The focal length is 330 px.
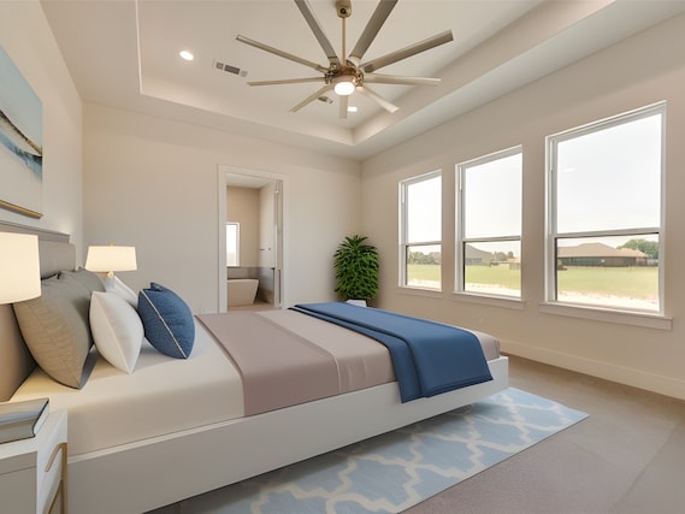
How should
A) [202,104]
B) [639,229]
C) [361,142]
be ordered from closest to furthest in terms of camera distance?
[639,229] → [202,104] → [361,142]

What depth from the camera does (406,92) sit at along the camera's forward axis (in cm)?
432

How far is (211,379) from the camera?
1.49m

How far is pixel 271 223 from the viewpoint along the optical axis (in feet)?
24.1

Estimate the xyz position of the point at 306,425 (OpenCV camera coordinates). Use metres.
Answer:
(-0.18, 0.84, 1.63)

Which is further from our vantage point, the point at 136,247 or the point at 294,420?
the point at 136,247

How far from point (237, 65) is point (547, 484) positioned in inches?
178

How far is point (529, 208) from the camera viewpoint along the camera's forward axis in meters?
3.61

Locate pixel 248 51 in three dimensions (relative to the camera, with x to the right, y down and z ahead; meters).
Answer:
(-0.99, -2.19, 3.48)

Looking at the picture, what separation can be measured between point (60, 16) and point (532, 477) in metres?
4.41

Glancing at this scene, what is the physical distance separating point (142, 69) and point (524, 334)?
530cm

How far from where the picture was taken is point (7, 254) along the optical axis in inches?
37.6

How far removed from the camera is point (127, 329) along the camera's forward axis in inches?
62.8

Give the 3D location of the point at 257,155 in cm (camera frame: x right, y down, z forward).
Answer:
(-134, -159, 515)

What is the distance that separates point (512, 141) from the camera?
12.3 feet

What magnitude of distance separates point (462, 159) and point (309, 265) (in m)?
2.94

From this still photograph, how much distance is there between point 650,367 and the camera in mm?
2701

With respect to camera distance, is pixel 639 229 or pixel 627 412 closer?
pixel 627 412

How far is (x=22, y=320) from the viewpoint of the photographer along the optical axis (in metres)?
1.34

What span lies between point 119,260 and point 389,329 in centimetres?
264

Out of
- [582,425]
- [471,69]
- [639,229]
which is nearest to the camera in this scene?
[582,425]

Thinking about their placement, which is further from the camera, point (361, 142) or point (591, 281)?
point (361, 142)

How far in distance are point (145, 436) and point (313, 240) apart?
4.54 meters
